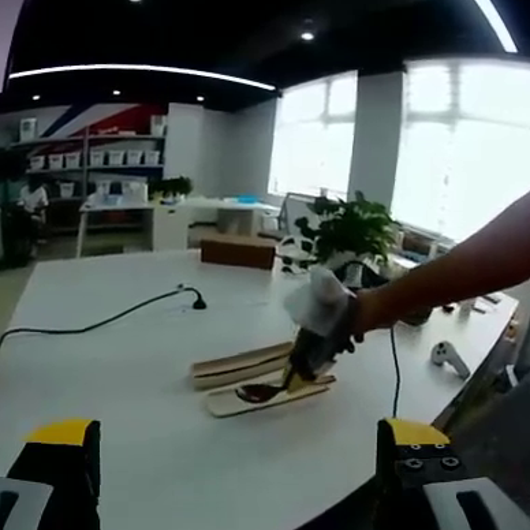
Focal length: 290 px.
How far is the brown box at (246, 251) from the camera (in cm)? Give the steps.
True size ≈ 29.9 cm
Endpoints: (200, 246), (274, 254)
Size in pixels = √((274 − 200)² + (254 − 246)²) = 74 px
Depth = focal length × true size ÷ size in pixels = 290 × 29.9 ÷ 74 = 117.2 cm
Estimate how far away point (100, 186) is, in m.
4.91
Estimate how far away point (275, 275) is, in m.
1.11
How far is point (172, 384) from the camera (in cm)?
48.4
